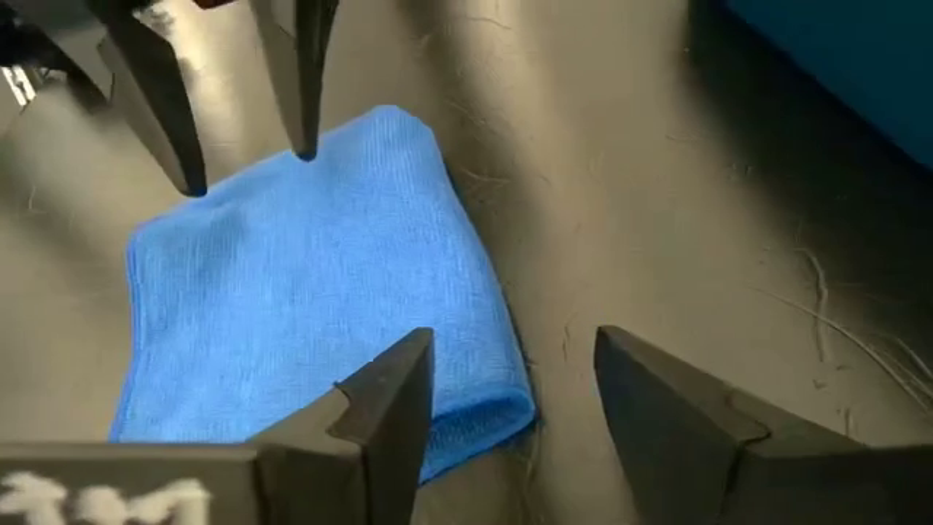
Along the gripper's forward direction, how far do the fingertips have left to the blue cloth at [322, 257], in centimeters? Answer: 8.0cm
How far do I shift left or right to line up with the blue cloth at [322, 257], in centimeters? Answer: 6.8cm left
